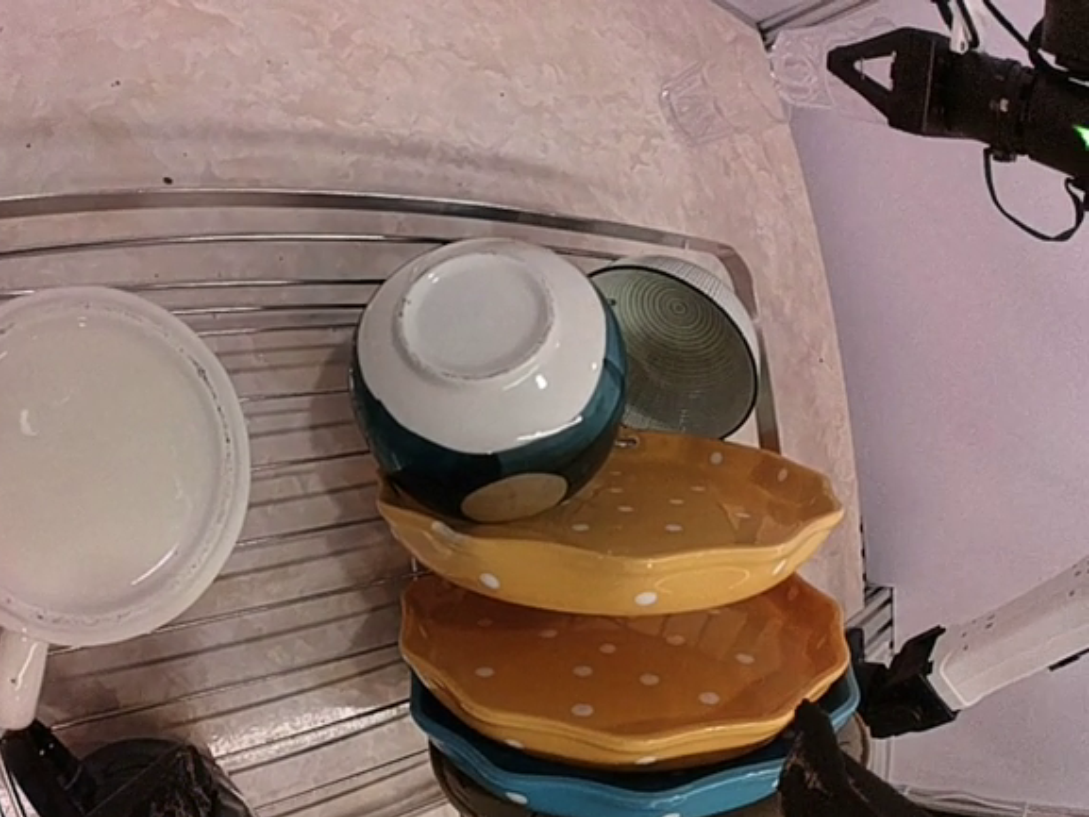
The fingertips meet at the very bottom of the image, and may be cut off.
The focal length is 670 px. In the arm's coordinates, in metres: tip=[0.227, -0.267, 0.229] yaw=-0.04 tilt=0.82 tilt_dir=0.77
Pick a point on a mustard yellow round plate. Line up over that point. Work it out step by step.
Mustard yellow round plate: pixel (714, 551)
Where the gripper would land: (196, 616)
Gap right in the image: about 0.107 m
Gap up in the image: about 0.030 m
Image right, in the arm's axes = (cos(yaw), sin(yaw)) = (cos(-0.04), sin(-0.04)) = (0.999, -0.040)
Image up, in the arm's axes = (-sin(yaw), cos(yaw)) = (0.040, 0.999)
Move = gap right * image right + gap up * image up = 0.107 * (0.999, -0.040) + 0.030 * (0.040, 0.999) = (0.108, 0.026) m
New position = tip + move = (0.227, -0.267) + (0.108, 0.026) = (0.335, -0.241) m
Distance to move = sqrt(0.108^2 + 0.026^2) = 0.111 m
Lined up to begin with (within 0.02 m)? 0.111 >= 0.02, so no
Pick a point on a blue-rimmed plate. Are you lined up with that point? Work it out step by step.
Blue-rimmed plate: pixel (591, 797)
Where the gripper would land: (196, 616)
Gap right in the image: about 0.084 m
Gap up in the image: about -0.048 m
Image right, in the arm's axes = (cos(yaw), sin(yaw)) = (cos(-0.04), sin(-0.04)) = (0.999, -0.040)
Image up, in the arm's axes = (-sin(yaw), cos(yaw)) = (0.040, 0.999)
Move = gap right * image right + gap up * image up = 0.084 * (0.999, -0.040) + (-0.048) * (0.040, 0.999) = (0.082, -0.051) m
New position = tip + move = (0.227, -0.267) + (0.082, -0.051) = (0.309, -0.318) m
Distance to move = sqrt(0.082^2 + (-0.051)^2) = 0.097 m
Lined up (within 0.02 m)? 0.097 >= 0.02, so no
